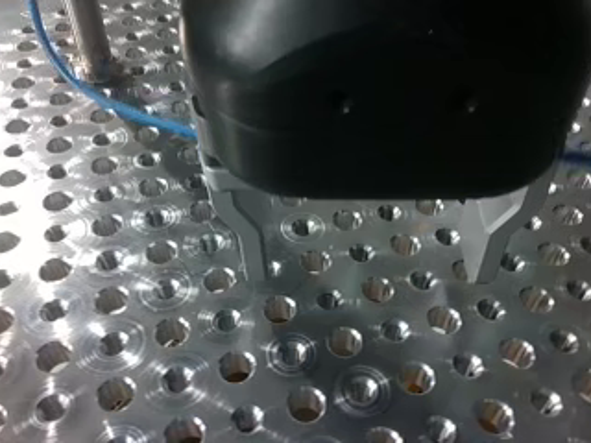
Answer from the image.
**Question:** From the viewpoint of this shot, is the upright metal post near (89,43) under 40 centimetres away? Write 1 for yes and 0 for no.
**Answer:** 1

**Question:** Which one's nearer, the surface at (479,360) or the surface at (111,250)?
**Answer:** the surface at (479,360)

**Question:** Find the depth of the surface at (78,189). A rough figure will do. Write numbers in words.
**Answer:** nineteen centimetres

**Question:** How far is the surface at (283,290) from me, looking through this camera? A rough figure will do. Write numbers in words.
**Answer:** sixteen centimetres

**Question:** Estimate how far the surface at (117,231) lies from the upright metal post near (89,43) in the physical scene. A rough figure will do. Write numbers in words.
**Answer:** eight centimetres

